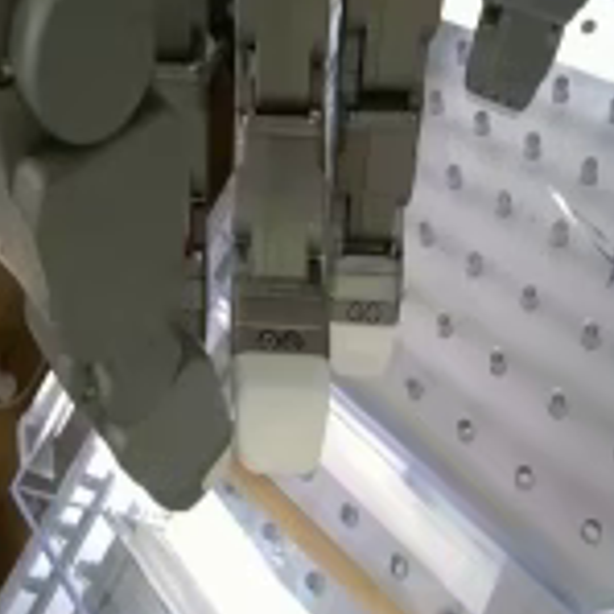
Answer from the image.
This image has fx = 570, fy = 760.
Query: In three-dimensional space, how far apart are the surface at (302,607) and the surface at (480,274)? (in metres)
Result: 0.132
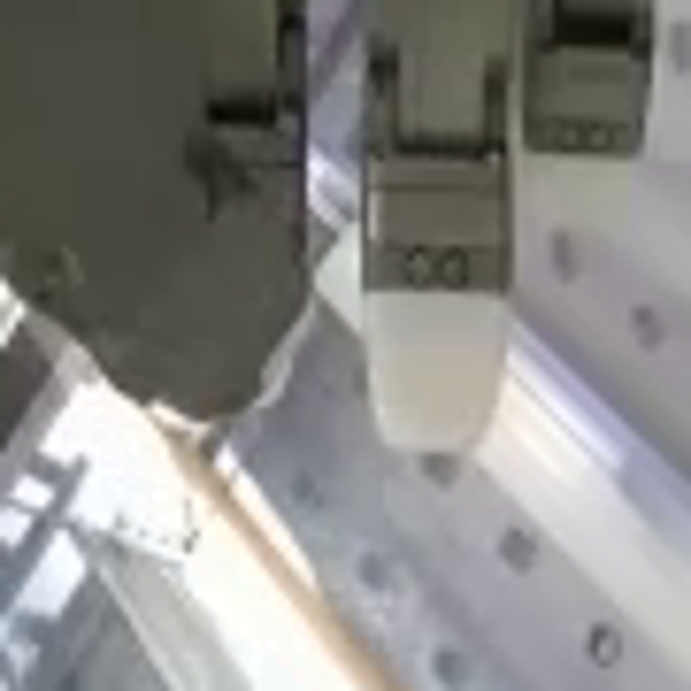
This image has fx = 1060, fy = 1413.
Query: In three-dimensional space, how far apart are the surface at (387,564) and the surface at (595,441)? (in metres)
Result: 0.056
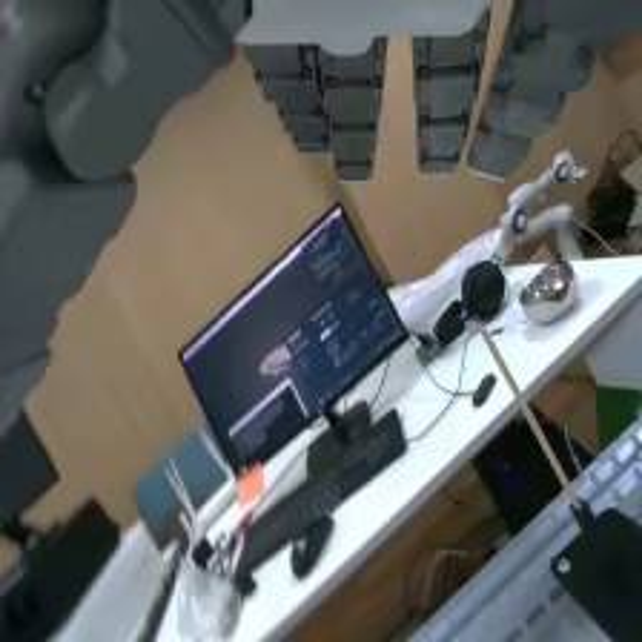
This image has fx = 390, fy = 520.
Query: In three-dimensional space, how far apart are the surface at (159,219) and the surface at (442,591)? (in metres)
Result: 2.438
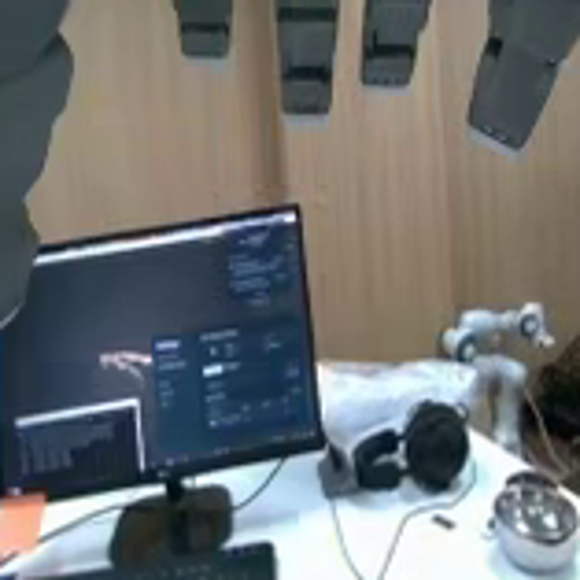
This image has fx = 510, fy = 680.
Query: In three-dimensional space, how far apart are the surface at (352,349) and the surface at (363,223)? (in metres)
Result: 0.489
